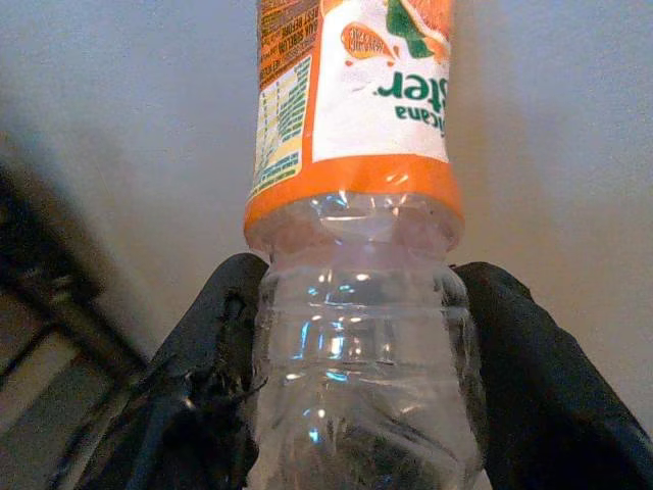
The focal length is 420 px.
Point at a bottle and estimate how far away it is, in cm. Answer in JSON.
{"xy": [370, 400], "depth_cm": 6.6}
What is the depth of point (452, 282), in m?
0.08
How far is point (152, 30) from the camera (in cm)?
24.5
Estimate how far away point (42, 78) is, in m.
0.33
